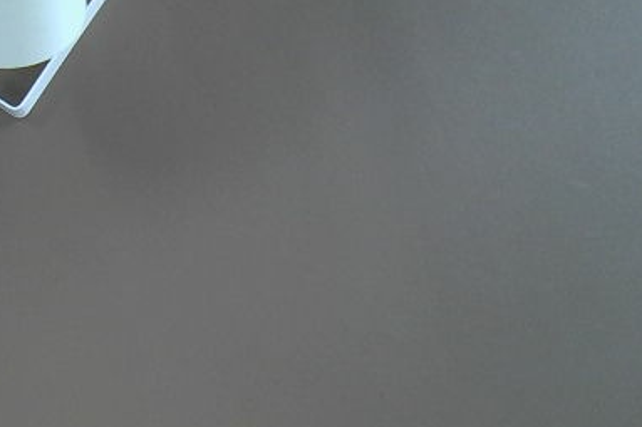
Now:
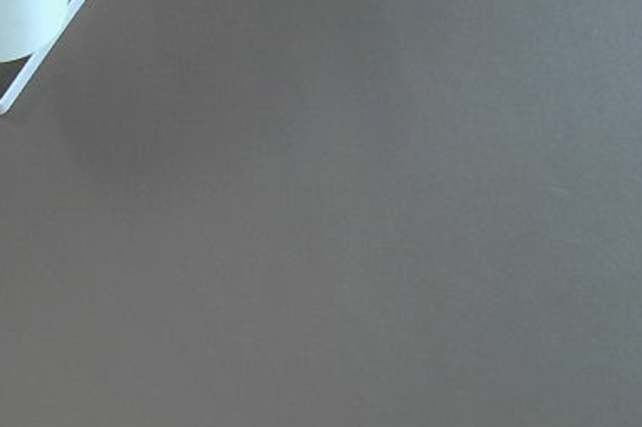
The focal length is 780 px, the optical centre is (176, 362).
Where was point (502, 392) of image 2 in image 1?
[522, 387]
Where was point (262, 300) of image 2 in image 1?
[280, 297]
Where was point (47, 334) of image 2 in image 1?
[69, 332]
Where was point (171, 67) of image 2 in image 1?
[189, 68]
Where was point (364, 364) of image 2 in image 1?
[383, 359]
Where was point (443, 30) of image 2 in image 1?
[460, 26]
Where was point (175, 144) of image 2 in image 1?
[192, 144]
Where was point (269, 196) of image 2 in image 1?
[286, 194]
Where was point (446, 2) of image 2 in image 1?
out of view
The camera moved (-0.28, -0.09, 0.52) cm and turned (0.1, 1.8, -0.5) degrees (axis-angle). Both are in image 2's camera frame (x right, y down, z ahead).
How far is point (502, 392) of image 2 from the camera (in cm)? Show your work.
Match in image 1: (522, 387)
Lens distortion: small
With the camera's turn undone = (522, 387) rotated by (-0.1, -1.8, 0.5) degrees = (493, 391)
Shift in x = 493 - 502 = -9 px, too small to triangulate
Depth ≈ 41.9 cm
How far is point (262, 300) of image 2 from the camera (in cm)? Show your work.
Match in image 1: (280, 297)
Lens distortion: small
With the camera's turn undone = (280, 297) rotated by (-0.1, -1.8, 0.5) degrees = (256, 299)
Shift in x = 256 - 262 = -6 px, too small to triangulate
Depth ≈ 41.3 cm
